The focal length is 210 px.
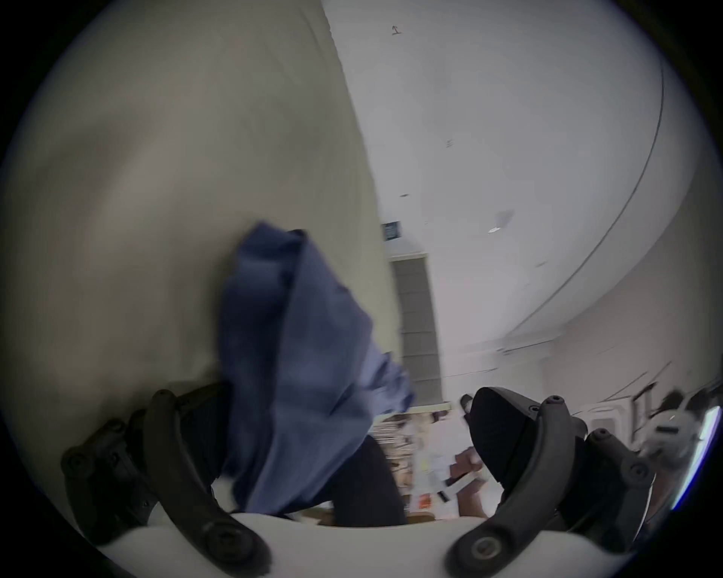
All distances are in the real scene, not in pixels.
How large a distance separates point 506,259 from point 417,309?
1.23 metres

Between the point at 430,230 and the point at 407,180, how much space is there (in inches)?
19.89

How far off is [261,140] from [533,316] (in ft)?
14.08

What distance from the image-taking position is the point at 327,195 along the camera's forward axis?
23.8cm

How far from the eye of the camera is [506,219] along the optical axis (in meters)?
1.39

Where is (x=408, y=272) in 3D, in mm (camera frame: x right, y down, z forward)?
(367, -139, 1648)

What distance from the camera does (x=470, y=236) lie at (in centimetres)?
159.7

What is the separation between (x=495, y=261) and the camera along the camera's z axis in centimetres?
188.6

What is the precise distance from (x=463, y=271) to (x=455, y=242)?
1.700 ft

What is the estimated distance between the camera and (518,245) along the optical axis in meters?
1.66

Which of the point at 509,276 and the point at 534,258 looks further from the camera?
the point at 509,276

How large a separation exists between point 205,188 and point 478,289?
279.7 cm

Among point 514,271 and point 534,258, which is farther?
point 514,271

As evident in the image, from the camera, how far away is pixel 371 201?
79.1 cm

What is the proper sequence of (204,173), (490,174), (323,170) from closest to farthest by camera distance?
(204,173) < (323,170) < (490,174)

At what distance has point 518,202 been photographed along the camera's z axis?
1.23 metres

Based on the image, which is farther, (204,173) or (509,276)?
(509,276)

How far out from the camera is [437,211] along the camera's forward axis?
138.3 cm

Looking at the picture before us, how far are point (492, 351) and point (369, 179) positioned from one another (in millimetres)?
4611

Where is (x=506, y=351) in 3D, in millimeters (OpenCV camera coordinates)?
(3254, 1383, 3974)

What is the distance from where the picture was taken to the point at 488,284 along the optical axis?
2.29 meters

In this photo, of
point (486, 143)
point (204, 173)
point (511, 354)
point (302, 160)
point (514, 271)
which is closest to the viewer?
point (204, 173)

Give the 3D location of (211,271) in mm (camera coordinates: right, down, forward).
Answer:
(-63, -8, 75)
